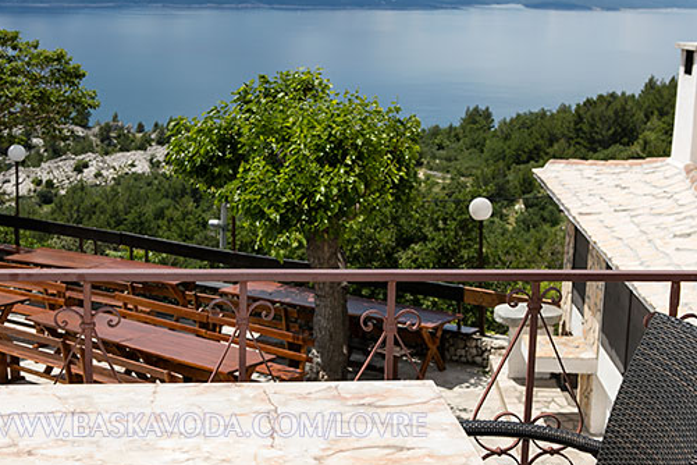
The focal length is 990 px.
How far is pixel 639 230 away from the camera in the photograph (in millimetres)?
11284

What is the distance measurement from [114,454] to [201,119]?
10598mm

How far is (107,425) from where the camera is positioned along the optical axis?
2457 mm

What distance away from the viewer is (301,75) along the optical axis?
12.7m

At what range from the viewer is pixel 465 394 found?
1100 centimetres

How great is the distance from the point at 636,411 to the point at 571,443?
11.9 inches

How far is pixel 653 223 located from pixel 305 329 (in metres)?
4.39

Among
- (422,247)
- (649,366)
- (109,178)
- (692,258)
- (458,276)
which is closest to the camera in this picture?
(649,366)

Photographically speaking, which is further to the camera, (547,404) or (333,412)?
(547,404)

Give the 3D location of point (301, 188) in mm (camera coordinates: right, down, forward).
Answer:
(-527, -487, 11026)

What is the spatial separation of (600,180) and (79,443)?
1231 centimetres

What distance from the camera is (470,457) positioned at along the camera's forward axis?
7.55ft

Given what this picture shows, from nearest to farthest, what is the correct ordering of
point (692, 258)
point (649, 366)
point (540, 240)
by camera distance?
point (649, 366)
point (692, 258)
point (540, 240)

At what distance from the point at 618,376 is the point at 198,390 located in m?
9.14

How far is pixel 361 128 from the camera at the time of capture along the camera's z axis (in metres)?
11.5

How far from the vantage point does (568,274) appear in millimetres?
3262

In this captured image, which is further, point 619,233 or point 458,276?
point 619,233

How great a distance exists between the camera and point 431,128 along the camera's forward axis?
139ft

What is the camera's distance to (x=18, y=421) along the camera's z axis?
2.46 m

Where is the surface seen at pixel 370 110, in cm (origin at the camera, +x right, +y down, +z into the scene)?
(27, -147, 1198)

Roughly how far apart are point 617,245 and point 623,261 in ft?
2.00

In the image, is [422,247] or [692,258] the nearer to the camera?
[692,258]

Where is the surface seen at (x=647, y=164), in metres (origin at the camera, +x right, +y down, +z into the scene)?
(4.37, -0.98, 14.51)
